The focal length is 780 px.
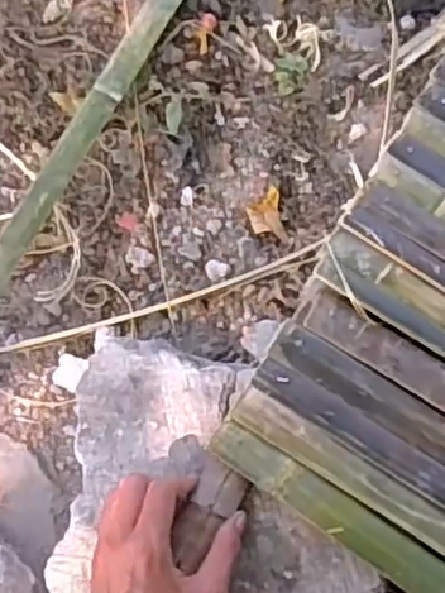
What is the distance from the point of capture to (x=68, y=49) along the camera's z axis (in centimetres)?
73.0

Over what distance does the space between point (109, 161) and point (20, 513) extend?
317mm

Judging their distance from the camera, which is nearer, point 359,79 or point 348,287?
point 348,287

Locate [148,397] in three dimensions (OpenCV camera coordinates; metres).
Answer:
(-0.057, 0.079, 0.618)

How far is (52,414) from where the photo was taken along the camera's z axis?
0.675 m

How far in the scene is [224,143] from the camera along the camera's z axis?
2.389 feet

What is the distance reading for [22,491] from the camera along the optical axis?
0.653 m

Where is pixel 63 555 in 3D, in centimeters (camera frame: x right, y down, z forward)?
(-11.8, 19.4, 59.3)

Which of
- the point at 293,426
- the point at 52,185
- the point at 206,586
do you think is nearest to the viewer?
the point at 206,586

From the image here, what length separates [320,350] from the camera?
596mm

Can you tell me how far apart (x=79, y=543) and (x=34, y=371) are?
0.530ft

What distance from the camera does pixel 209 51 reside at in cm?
73.9

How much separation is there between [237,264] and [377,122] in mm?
187

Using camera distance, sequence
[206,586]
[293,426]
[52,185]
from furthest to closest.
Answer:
[52,185] → [293,426] → [206,586]

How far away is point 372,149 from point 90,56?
0.274m

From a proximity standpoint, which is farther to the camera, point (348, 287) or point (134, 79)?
point (134, 79)

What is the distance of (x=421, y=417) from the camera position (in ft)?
1.906

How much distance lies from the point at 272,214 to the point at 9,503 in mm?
330

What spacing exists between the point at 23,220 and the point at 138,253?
0.103 metres

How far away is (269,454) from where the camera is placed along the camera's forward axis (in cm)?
57.4

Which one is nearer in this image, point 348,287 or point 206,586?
point 206,586

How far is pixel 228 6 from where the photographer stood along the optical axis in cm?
74.9

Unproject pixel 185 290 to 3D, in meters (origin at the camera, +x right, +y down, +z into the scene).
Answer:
(-0.032, -0.006, 0.692)
